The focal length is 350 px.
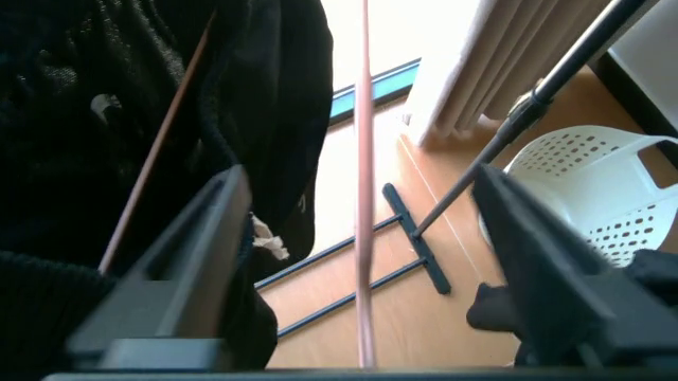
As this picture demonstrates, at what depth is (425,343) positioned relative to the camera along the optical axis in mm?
1091

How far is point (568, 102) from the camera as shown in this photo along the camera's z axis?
1.361m

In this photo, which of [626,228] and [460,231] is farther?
[460,231]

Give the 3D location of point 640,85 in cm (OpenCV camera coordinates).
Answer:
(110.8, -39.1, 124.9)

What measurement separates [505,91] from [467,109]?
135 millimetres

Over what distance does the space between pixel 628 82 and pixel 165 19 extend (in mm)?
1628

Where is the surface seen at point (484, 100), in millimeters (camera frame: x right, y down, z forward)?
(474, -296, 1105)

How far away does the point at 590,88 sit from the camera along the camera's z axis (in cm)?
137.6

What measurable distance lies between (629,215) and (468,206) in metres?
0.442

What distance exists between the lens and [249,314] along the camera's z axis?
44.4 cm

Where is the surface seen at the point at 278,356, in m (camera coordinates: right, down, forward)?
(-0.187, 0.522, 1.090)

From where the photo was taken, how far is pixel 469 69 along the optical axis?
923 millimetres

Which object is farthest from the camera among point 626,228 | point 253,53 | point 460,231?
point 460,231

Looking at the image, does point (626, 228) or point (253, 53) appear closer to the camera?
point (253, 53)

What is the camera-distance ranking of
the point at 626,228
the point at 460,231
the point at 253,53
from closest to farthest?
the point at 253,53 → the point at 626,228 → the point at 460,231

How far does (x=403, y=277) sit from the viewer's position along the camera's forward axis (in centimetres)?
115.5

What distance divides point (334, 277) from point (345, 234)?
0.502 feet

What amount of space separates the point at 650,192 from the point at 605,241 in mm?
180

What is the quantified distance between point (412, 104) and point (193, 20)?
3.290 feet

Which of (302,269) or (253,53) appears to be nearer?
(253,53)

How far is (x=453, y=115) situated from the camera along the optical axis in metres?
1.135

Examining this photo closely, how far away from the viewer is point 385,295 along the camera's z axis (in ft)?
3.739

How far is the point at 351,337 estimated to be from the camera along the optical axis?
3.615 ft
